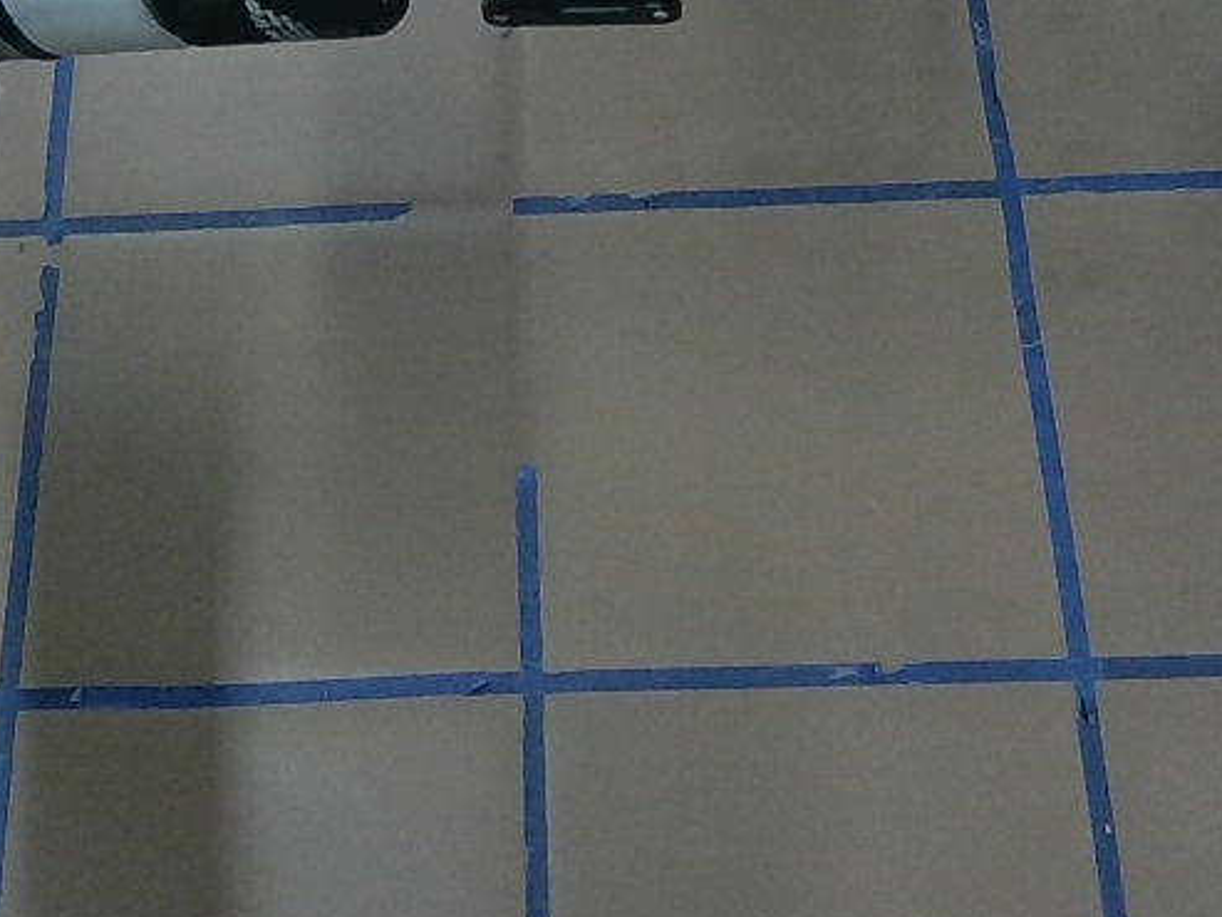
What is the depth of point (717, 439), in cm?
83.0
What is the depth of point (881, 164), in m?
0.884
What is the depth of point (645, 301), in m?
0.861
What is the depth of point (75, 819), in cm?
77.0
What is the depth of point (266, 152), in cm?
90.4
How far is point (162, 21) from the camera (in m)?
0.469
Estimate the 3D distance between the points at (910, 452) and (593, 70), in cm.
25.4
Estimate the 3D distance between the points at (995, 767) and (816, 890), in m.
0.097
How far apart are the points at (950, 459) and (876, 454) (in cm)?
3.5
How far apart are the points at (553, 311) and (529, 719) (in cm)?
19.9
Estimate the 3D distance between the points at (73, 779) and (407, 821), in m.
0.152
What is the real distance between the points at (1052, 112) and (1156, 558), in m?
0.234
